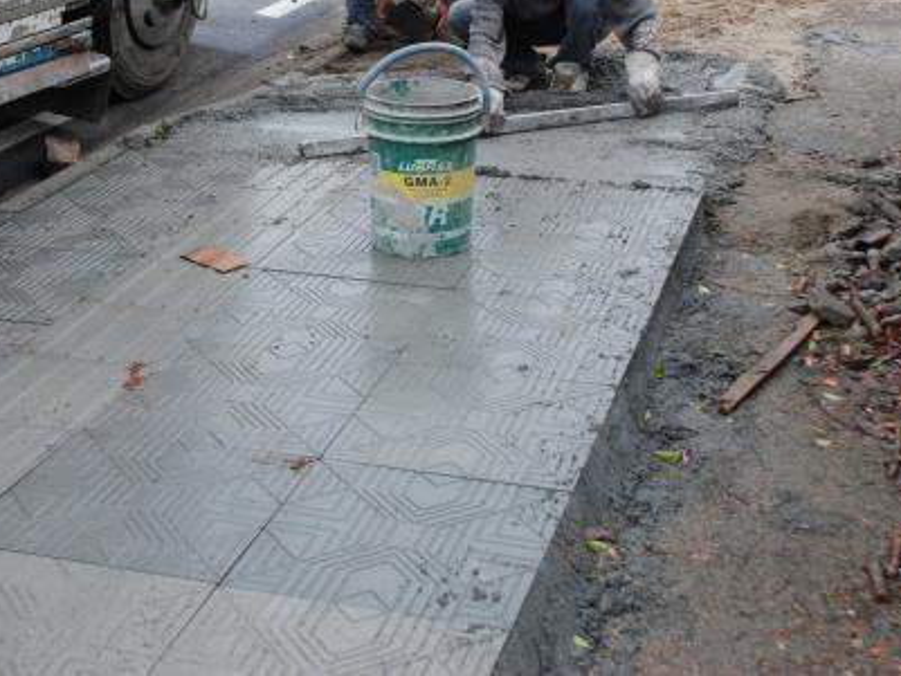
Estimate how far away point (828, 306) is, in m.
4.74
